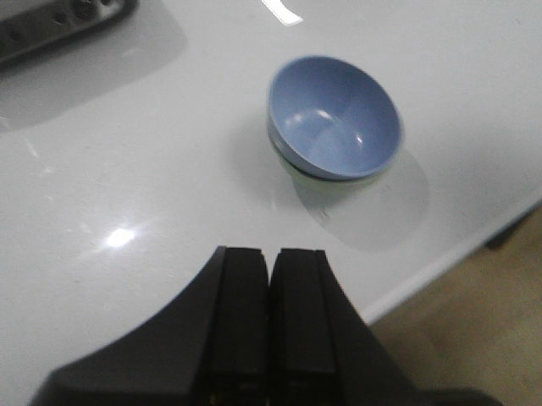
how far away is the point at x=216, y=263 from the camera in this shot
Measure in centimetres. Answer in JSON. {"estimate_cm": 10.5}
Which sits closer to the camera, the point at x=311, y=81 or the point at x=277, y=392, in this frame? Answer in JSON. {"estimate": "point at x=277, y=392"}
Is the point at x=41, y=371 more than 70cm from where the picture was taken? Answer in JSON. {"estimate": false}
Estimate the real-world distance between the point at x=363, y=139 and the point at x=311, y=81. Measure in centimetres. Answer in JSON. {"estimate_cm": 8.4}
